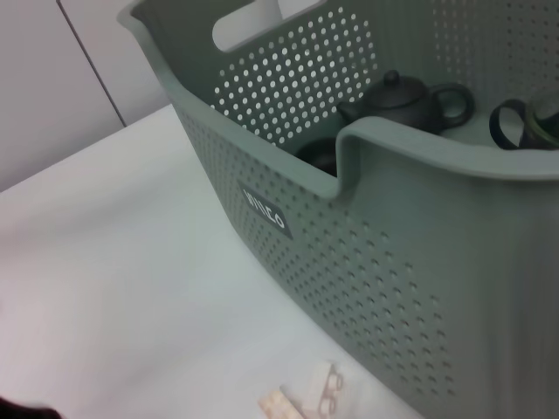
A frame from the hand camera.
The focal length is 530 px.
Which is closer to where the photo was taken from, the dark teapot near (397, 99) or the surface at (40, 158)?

The dark teapot near (397, 99) is the nearer one.

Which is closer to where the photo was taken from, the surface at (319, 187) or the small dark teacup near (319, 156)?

The surface at (319, 187) is the nearer one.

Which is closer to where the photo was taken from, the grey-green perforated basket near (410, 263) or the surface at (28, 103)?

The grey-green perforated basket near (410, 263) is the nearer one.

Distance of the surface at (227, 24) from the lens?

About 0.755 meters from the camera.

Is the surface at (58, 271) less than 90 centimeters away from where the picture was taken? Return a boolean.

true

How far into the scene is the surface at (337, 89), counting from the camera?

I'd say 0.498 meters.

